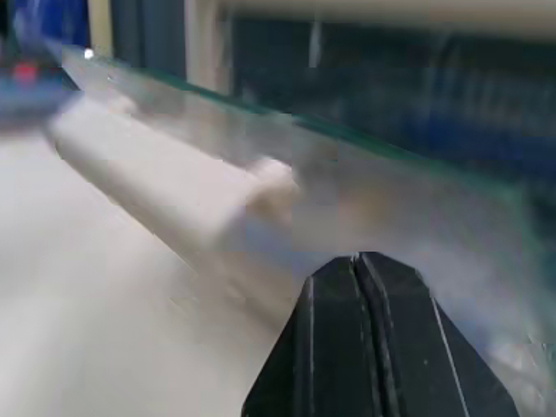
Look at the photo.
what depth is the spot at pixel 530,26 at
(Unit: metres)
0.183 m
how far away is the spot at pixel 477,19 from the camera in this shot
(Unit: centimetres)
19.7 cm
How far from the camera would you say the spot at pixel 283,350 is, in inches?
2.8 in
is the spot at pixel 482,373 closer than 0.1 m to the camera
yes
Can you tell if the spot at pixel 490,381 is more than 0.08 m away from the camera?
no
